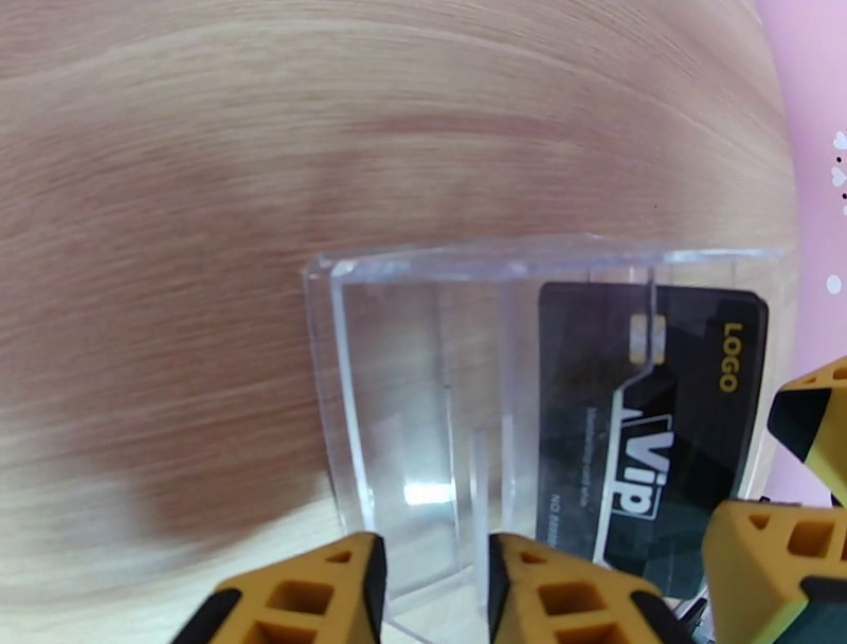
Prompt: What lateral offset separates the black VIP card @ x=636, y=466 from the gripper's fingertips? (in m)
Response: right by 0.050 m

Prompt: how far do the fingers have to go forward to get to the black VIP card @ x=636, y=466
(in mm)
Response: 13 mm

